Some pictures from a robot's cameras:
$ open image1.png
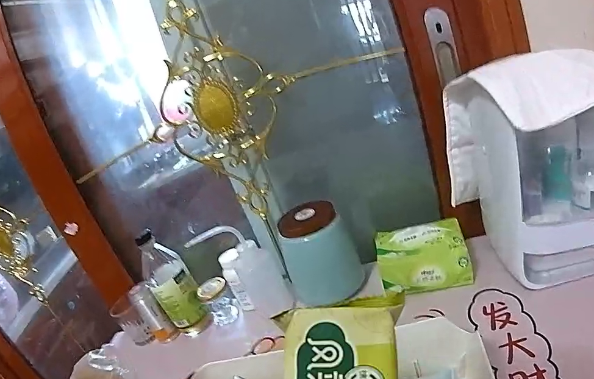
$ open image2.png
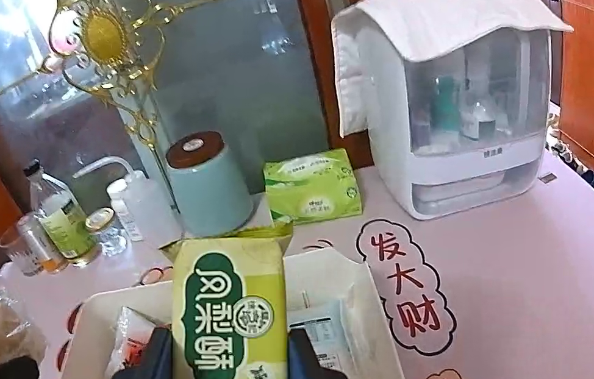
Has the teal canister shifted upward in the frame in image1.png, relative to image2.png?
no
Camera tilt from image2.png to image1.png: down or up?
up
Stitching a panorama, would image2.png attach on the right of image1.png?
yes
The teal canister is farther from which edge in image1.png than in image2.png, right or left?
left
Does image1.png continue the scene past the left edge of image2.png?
yes
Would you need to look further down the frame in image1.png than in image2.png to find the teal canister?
yes
